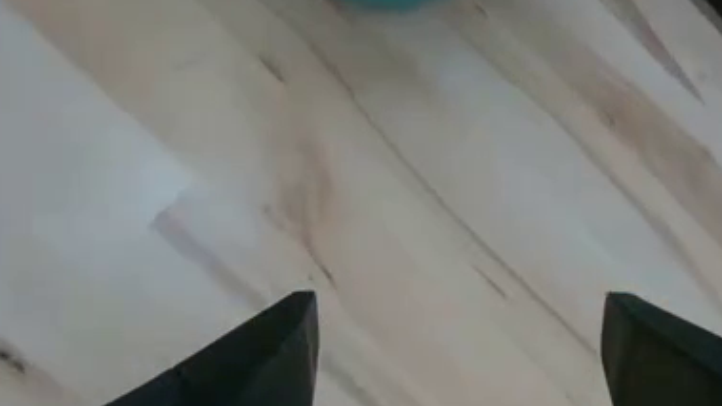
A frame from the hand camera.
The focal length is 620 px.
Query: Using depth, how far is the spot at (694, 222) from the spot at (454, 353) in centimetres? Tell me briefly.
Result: My estimate is 12.9 cm.
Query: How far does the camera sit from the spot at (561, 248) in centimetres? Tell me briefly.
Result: Looks like 23.5 cm.
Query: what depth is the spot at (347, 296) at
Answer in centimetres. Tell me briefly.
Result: Roughly 20.7 cm from the viewpoint.
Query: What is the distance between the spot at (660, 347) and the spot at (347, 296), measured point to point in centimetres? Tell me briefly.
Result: Around 13.3 cm, point to point.
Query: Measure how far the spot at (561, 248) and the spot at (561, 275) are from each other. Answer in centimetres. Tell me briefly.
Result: Looks like 1.0 cm.
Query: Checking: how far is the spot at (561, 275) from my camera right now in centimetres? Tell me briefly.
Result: Roughly 23.3 cm from the viewpoint.
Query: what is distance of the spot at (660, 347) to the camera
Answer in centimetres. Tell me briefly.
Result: That's 8.2 cm.
